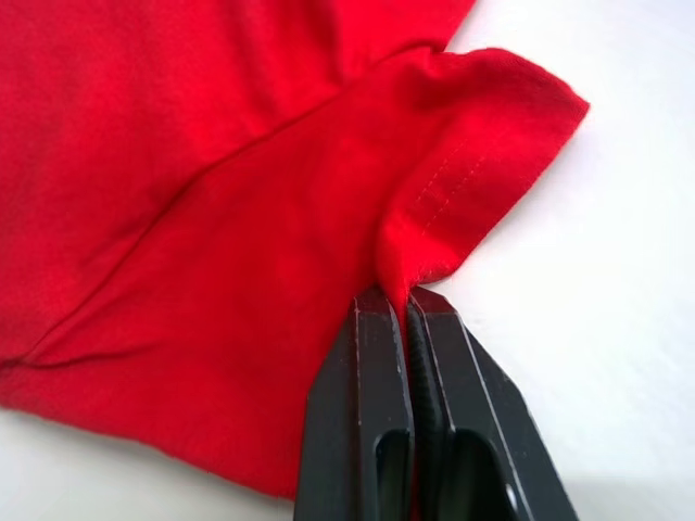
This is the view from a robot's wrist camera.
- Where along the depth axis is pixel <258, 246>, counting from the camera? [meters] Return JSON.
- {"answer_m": 0.109}
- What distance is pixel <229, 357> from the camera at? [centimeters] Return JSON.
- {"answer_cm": 10.1}
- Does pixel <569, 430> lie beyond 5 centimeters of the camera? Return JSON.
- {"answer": true}
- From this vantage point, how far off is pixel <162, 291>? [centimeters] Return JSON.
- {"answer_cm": 10.9}
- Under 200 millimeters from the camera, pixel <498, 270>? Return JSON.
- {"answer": true}
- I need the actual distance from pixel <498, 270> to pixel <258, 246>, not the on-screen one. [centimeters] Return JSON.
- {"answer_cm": 6.0}
